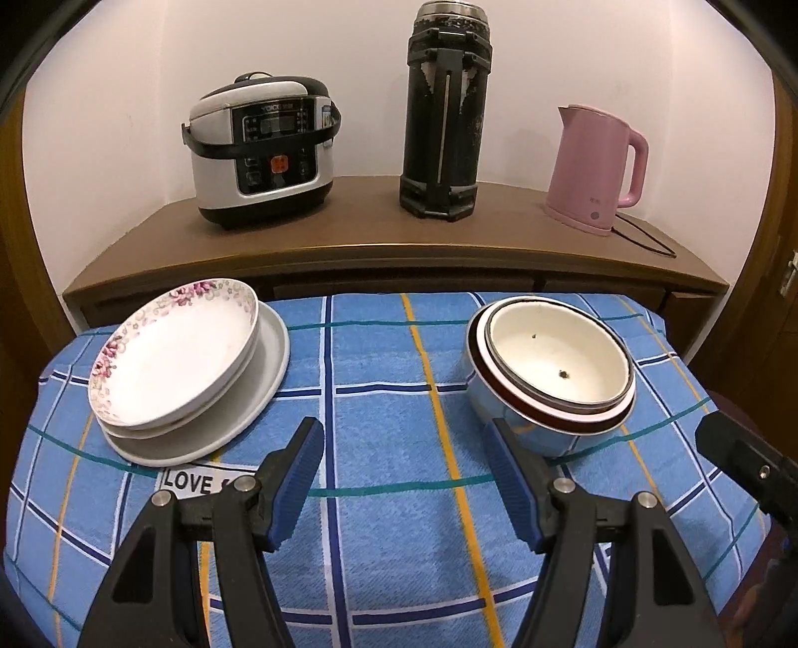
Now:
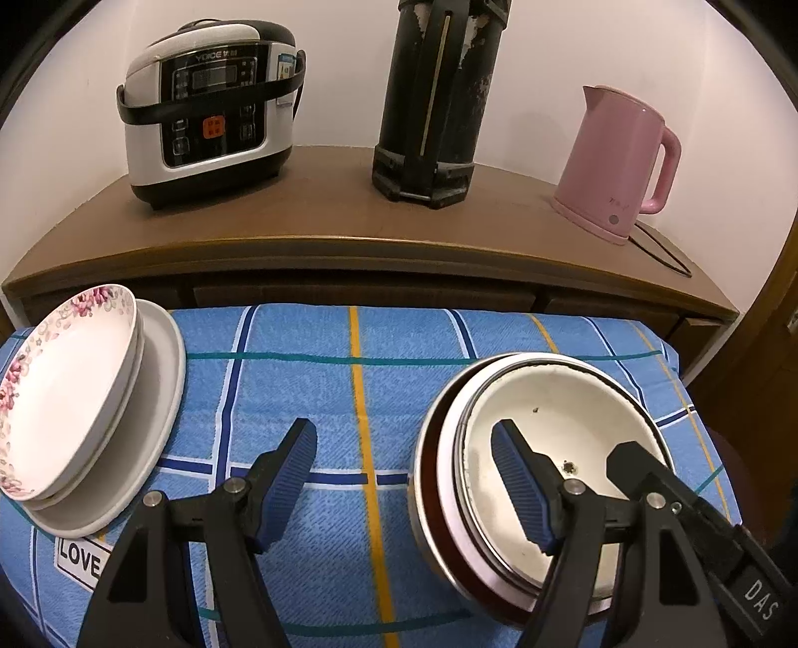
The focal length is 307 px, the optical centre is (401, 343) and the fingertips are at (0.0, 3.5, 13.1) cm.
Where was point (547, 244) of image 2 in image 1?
[543, 240]
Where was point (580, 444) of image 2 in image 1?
[571, 358]
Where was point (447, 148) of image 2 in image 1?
[457, 175]
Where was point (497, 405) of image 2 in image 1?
[504, 329]
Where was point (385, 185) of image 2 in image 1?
[413, 206]
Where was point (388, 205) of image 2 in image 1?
[418, 221]
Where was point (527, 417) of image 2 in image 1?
[528, 341]
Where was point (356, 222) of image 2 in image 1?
[398, 234]
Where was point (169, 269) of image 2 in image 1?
[254, 272]
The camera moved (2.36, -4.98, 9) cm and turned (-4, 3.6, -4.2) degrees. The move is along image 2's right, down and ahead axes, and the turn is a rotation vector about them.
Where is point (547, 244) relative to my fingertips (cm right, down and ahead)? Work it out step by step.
In image 1: (543, 240)
Lens distortion: too large to triangulate
Estimated depth ~ 28.3 cm
Right of the camera ~ 15.3 cm
Down from the camera ~ -10.4 cm
From the fingertips = (right, down, depth) - fingertips = (15.3, -10.4, 28.3) - (0.0, 3.5, 13.1) = (15.3, -13.9, 15.2) cm
Between the fingers? no
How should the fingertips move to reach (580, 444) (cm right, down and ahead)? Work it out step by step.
In image 1: (571, 358)
Lens distortion: too large to triangulate
Estimated depth ~ 14.1 cm
Right of the camera ~ 9.8 cm
Down from the camera ~ 5.5 cm
From the fingertips = (right, down, depth) - fingertips = (9.8, 5.5, 14.1) - (0.0, 3.5, 13.1) = (9.8, 2.0, 1.0) cm
Between the fingers? no
